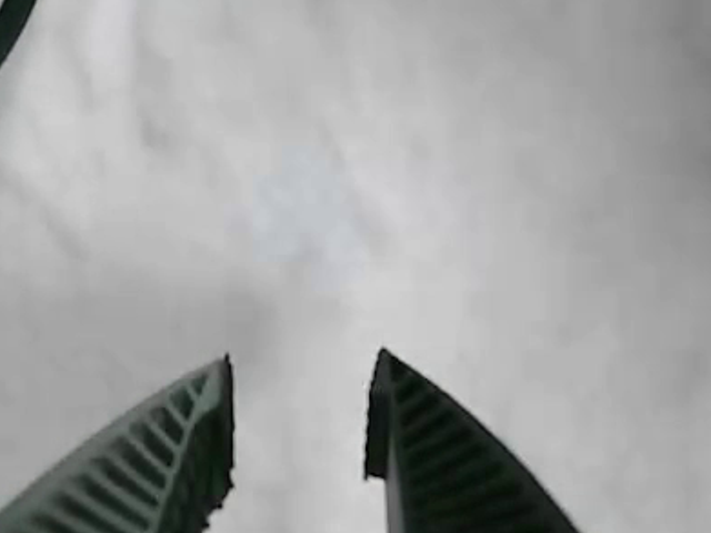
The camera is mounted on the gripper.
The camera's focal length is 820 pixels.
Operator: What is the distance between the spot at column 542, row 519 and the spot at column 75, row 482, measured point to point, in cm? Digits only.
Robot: 5.6
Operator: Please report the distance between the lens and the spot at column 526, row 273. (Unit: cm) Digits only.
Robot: 14.2
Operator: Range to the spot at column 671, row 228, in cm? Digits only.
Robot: 14.1
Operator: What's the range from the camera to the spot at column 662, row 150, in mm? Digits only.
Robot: 138
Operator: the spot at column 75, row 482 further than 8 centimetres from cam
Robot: yes
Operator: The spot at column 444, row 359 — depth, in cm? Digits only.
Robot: 14.5
